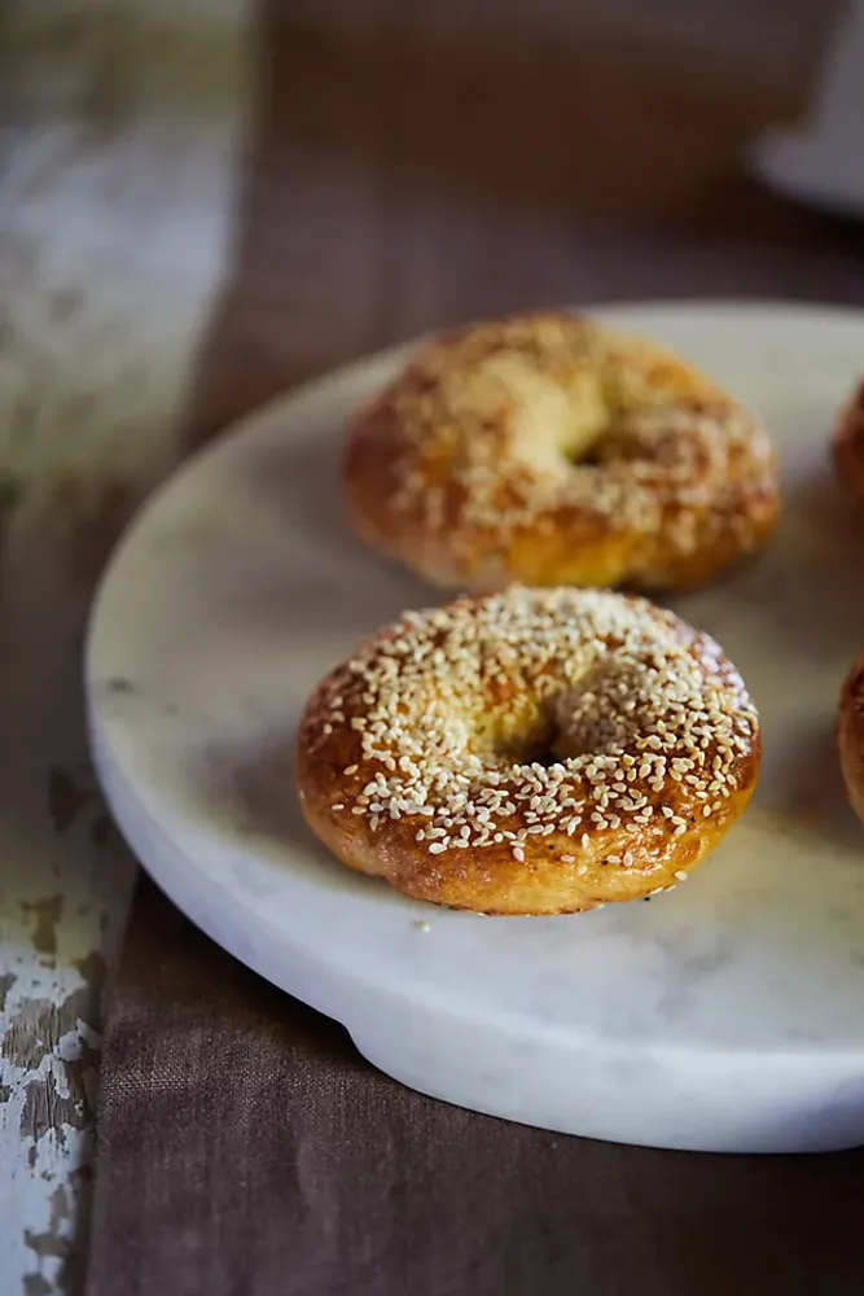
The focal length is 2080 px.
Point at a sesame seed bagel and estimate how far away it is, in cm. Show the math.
Position in the image: (530, 753)
Edges: (297, 765), (759, 738)
Span in pixels = sqrt((759 - 297)^2 + (765 - 738)^2) = 463 px
Real span ≈ 9.0 cm
Distance from the camera = focal length * real span / span in pixels = 2080 * 9.0 / 463 = 40.4 cm
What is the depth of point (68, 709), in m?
0.475
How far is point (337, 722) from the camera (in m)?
0.409
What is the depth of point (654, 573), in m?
0.461
